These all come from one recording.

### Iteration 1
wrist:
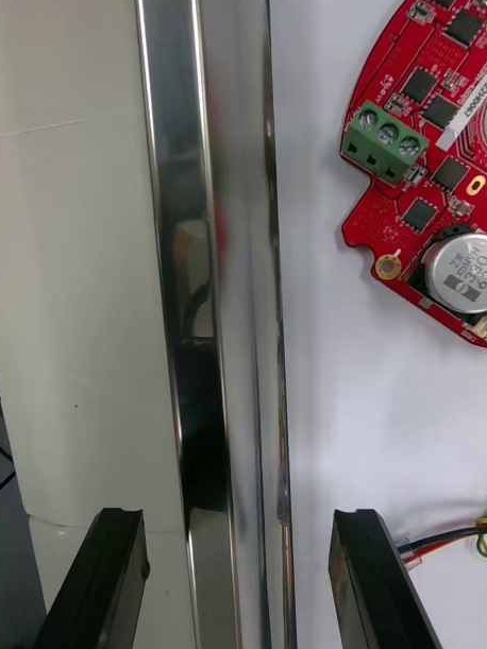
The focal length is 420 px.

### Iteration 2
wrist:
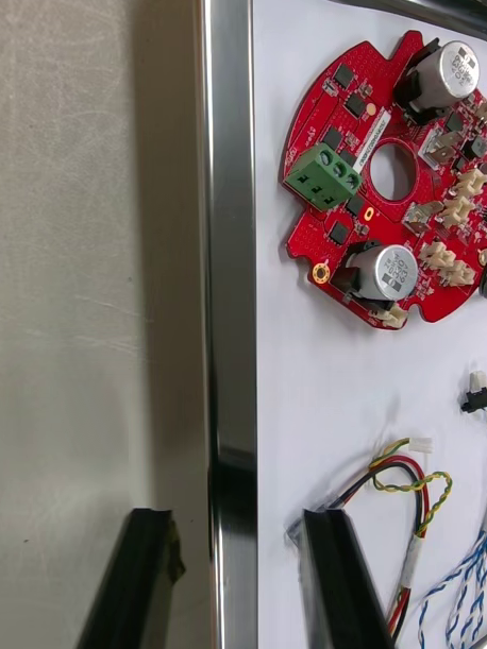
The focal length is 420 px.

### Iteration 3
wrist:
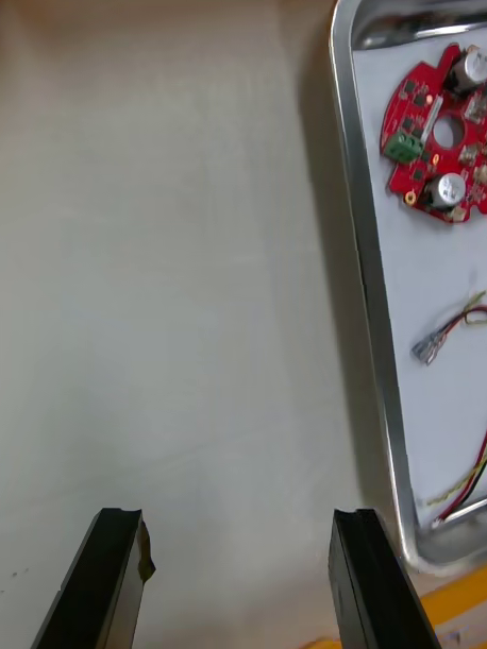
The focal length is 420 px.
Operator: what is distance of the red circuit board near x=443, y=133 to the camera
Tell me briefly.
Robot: About 9.1 inches.
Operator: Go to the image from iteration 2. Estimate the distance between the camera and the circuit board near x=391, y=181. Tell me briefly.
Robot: Maybe 5.4 inches.
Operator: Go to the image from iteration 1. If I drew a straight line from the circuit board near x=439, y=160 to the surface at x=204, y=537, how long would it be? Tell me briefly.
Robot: About 3.8 inches apart.
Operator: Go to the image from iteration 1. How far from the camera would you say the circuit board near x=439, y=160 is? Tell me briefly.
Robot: 3.6 inches.
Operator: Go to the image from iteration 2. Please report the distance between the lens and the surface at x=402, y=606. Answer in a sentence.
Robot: I'd say 7.6 inches.
